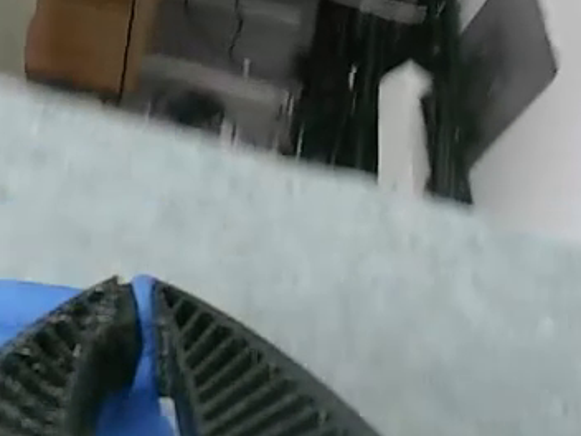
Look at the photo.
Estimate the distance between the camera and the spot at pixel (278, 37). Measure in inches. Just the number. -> 48.0
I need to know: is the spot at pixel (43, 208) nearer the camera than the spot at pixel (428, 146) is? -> yes
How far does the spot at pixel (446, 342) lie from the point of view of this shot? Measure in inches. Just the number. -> 14.5
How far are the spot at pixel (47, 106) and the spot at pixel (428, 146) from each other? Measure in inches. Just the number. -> 26.8
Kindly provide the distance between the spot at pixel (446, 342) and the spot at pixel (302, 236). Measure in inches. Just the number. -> 3.2
